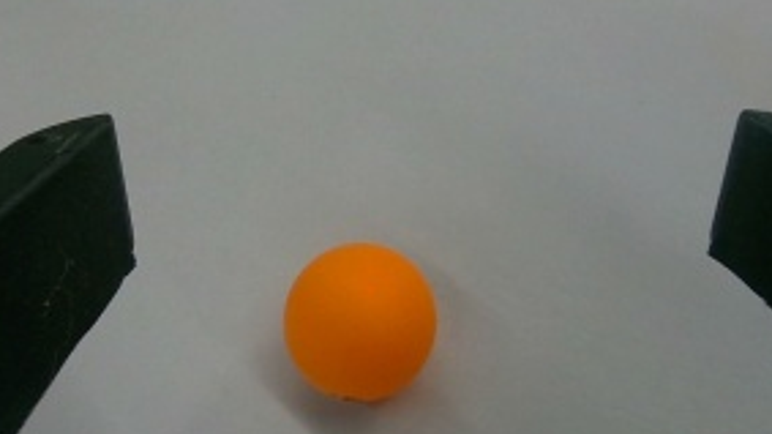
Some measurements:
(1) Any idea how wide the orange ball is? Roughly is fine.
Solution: 4 cm.
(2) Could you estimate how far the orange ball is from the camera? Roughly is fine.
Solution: 14 cm.
